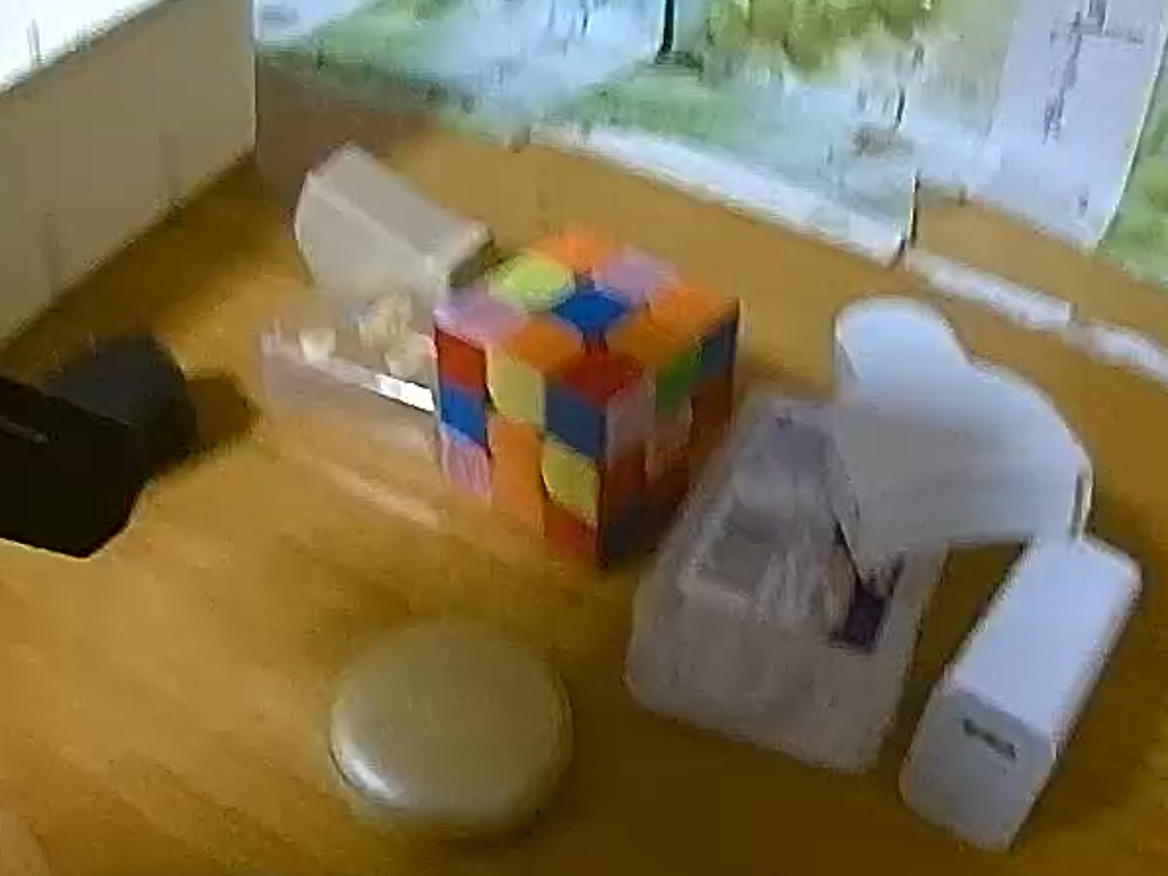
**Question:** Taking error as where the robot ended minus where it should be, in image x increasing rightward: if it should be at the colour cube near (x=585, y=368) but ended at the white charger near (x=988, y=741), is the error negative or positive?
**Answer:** positive

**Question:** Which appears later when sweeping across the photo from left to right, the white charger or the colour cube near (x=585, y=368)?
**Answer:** the white charger

